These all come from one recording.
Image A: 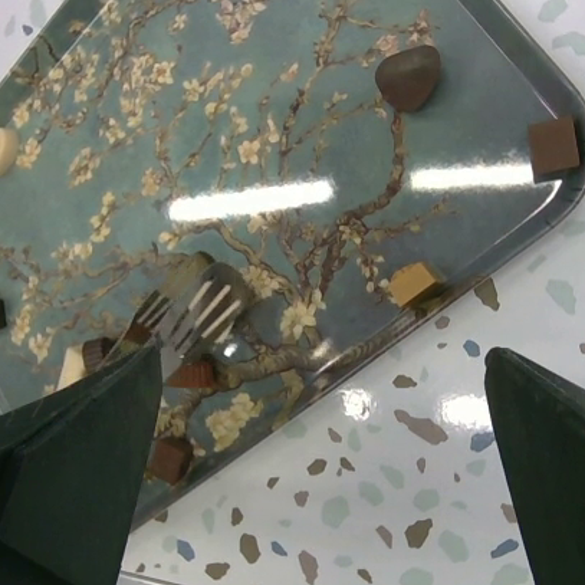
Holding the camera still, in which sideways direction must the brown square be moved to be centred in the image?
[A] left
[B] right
[A]
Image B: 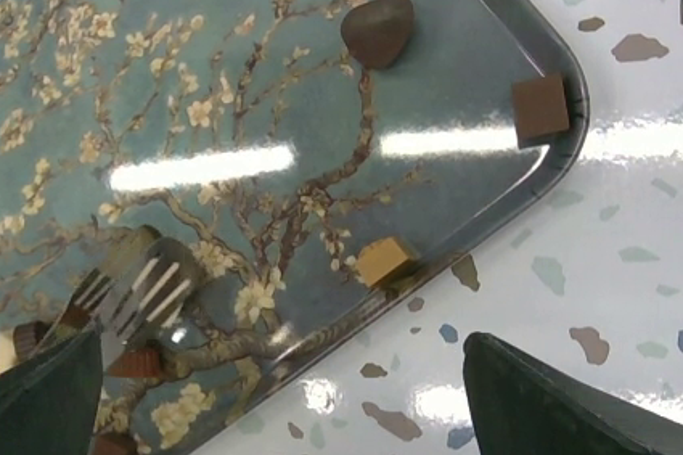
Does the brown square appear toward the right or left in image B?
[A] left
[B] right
[B]
